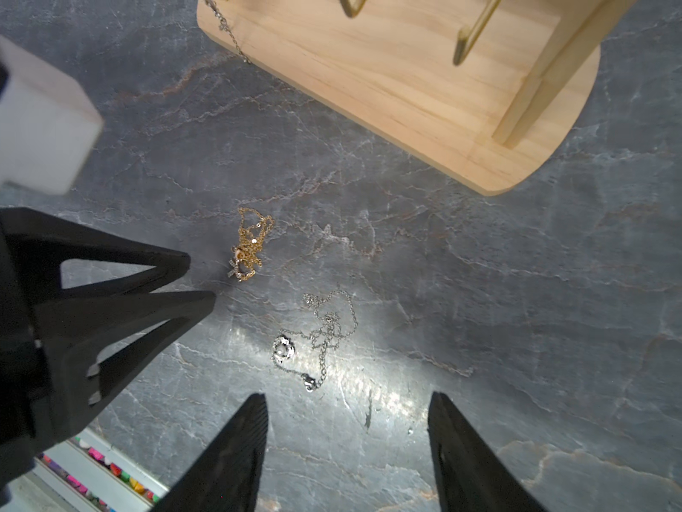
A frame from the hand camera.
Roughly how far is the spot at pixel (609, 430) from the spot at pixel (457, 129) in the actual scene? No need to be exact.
~16 centimeters

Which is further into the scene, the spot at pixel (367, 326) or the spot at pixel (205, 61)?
The more distant is the spot at pixel (205, 61).

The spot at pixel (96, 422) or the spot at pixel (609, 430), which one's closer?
The spot at pixel (609, 430), I think.

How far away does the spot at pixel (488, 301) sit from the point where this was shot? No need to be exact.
Depth: 16 centimeters.

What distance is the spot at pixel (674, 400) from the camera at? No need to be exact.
Maybe 13 centimeters.

